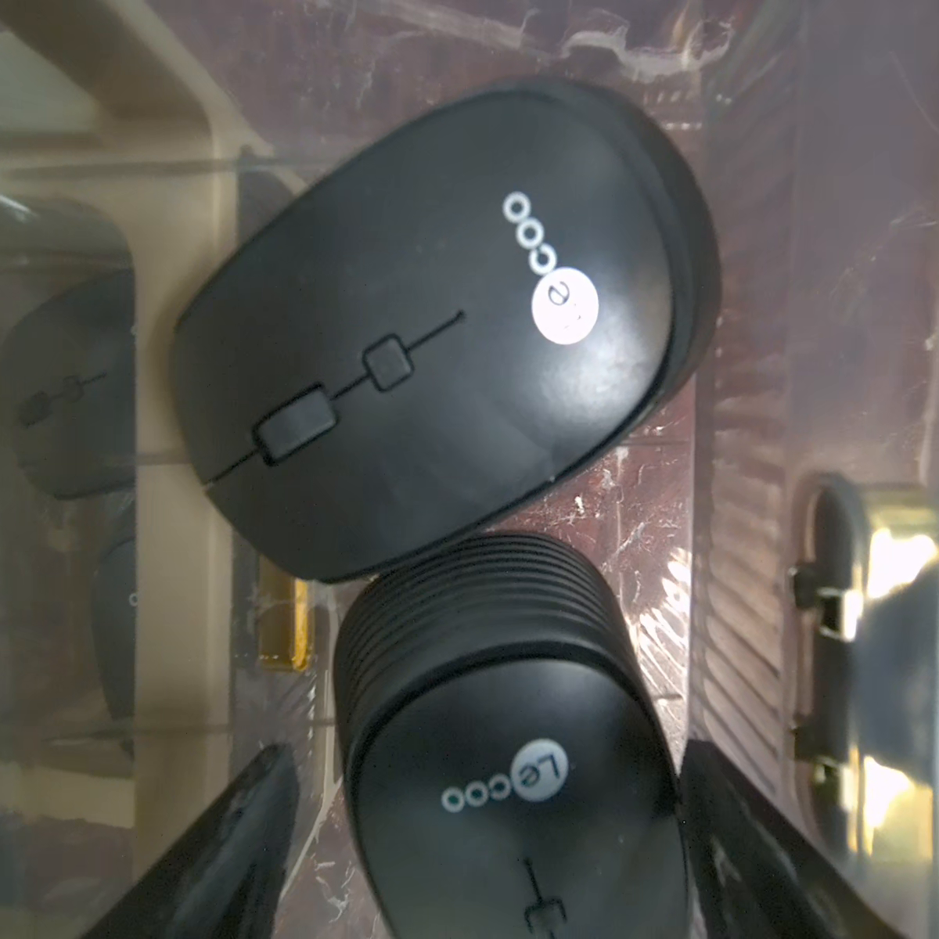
how far left right up down to get on the dark grey oval computer mouse at 465,314
Roughly is fine.
0 inches left; 3 inches up.

What's the distance from my viewpoint to the dark grey oval computer mouse at 465,314? Roughly is fine.
3 inches.

